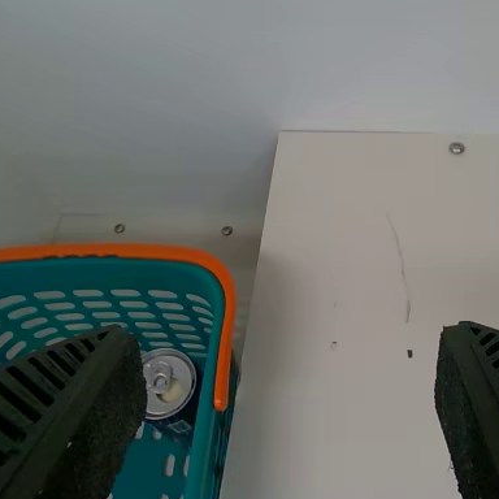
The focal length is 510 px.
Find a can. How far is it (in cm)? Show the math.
Location: (169, 382)
Endpoints: (169, 350), (169, 435)
Size in the image = 435 - 350 = 85 px
True size ~ 6.7 cm
Distance = focal length * true size / size in the image = 510 * 6.7 / 85 = 40.2 cm
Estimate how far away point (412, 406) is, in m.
0.365
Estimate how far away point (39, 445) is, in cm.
8.0
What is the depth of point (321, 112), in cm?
46.5
